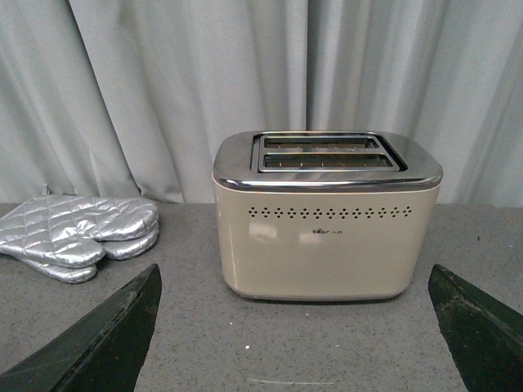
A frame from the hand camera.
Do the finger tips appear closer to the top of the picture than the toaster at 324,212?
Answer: No.
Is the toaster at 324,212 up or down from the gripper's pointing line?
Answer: The gripper should go down.
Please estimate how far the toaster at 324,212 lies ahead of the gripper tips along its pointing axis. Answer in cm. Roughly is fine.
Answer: 21 cm ahead.
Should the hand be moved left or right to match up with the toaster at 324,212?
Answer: Right, as far as I can tell.
